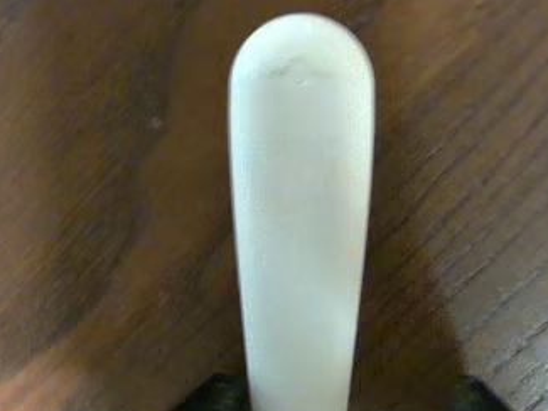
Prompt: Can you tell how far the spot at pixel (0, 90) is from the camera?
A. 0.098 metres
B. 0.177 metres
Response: A

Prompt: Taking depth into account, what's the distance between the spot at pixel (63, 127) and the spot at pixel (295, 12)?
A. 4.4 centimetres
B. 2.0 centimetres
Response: A

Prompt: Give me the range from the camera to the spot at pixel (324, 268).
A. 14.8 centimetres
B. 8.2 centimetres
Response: B

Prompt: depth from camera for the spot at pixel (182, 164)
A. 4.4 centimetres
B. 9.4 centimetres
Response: B

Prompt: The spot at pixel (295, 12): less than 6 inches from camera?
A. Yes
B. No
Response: A

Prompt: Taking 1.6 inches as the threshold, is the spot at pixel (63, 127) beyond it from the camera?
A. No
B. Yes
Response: B

